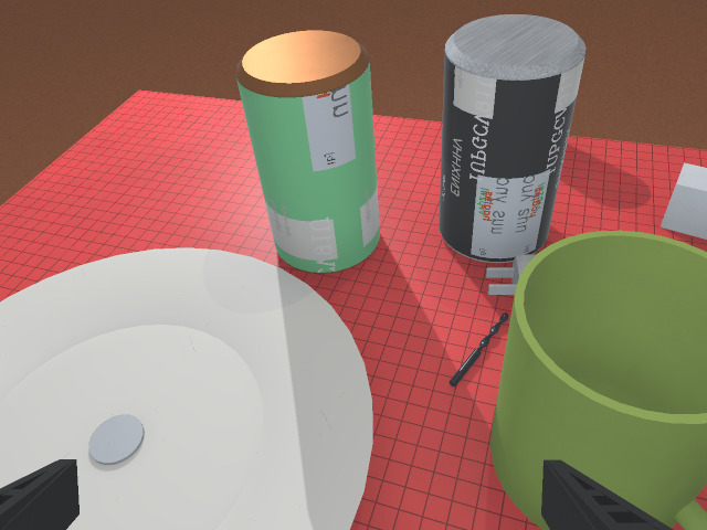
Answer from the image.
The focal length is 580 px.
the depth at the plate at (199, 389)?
approximately 290 millimetres
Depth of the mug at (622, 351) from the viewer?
approximately 256 millimetres
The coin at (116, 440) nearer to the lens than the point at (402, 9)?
yep
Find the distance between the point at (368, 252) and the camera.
approximately 346 millimetres
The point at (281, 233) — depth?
approximately 332 millimetres
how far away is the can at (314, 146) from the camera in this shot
approximately 281 millimetres
